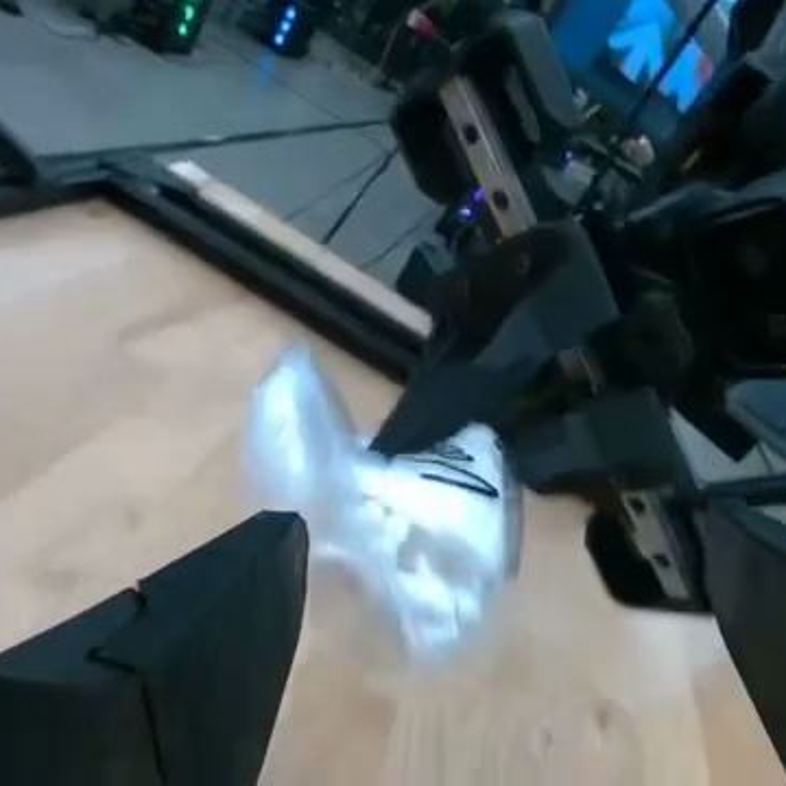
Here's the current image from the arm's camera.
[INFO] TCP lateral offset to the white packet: Left by 16 millimeters.
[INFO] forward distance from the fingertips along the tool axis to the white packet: 42 millimeters.
